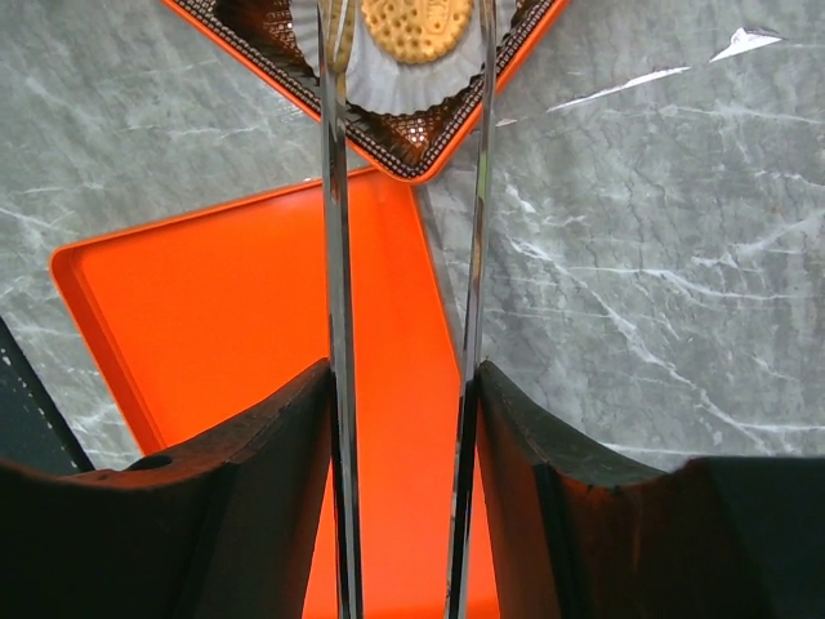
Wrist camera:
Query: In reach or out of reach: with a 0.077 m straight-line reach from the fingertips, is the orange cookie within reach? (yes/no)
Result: no
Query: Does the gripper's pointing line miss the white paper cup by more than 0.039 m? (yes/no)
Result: no
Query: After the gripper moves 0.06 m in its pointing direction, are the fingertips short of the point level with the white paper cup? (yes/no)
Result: yes
